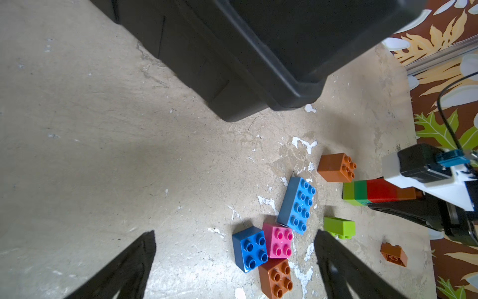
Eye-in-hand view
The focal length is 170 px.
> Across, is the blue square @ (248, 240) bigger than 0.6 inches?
yes
